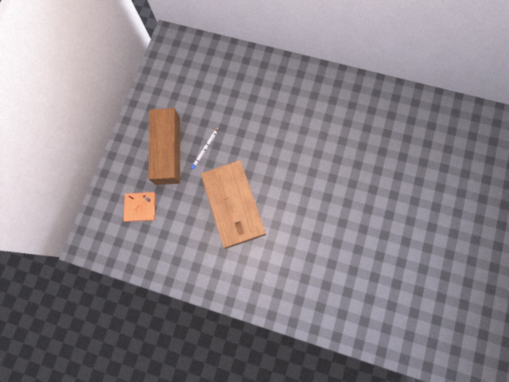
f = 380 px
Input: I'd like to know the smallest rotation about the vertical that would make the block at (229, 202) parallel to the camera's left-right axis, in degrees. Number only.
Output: 71
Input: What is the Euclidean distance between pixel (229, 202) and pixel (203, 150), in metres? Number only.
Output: 0.18
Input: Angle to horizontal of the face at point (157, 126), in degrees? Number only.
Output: 0
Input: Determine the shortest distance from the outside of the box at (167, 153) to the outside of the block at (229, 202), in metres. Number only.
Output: 0.07
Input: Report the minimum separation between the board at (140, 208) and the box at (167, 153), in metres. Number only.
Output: 0.02
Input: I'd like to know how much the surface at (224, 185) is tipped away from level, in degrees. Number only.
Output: 0
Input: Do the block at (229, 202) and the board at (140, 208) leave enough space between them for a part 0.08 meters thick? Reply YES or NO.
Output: YES
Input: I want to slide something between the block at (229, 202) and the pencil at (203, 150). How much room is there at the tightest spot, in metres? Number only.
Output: 0.03
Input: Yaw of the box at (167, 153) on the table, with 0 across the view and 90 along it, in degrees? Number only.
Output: 87
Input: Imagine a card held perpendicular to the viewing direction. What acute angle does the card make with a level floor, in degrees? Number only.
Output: 14
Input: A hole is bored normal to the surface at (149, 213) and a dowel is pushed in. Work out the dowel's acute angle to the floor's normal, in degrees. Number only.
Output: 0
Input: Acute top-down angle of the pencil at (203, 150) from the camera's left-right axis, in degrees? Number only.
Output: 60
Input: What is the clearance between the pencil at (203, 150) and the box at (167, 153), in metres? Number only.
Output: 0.03
